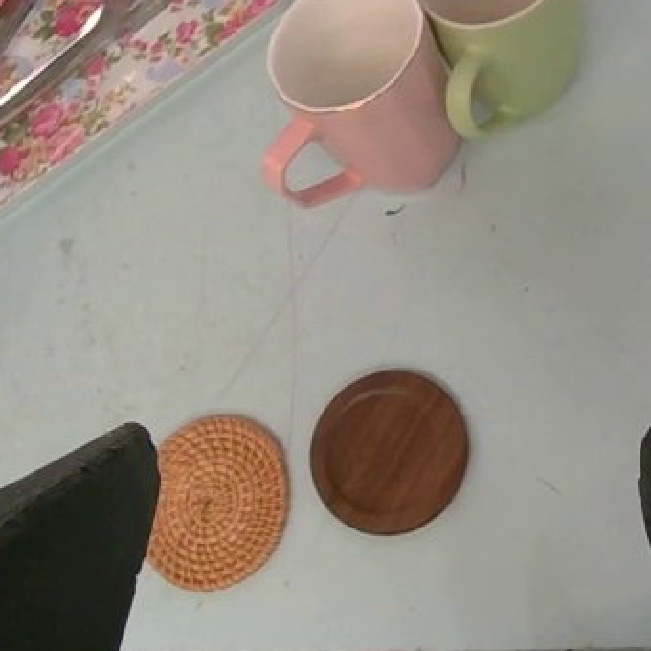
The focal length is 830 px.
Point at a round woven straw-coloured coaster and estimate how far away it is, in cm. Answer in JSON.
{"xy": [224, 481], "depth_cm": 47.4}
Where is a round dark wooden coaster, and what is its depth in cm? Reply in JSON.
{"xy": [393, 437], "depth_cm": 45.1}
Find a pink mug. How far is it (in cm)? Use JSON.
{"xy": [353, 56], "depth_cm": 44.2}
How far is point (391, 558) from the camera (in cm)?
43.7
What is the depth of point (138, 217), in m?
0.559
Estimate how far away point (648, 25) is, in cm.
48.7
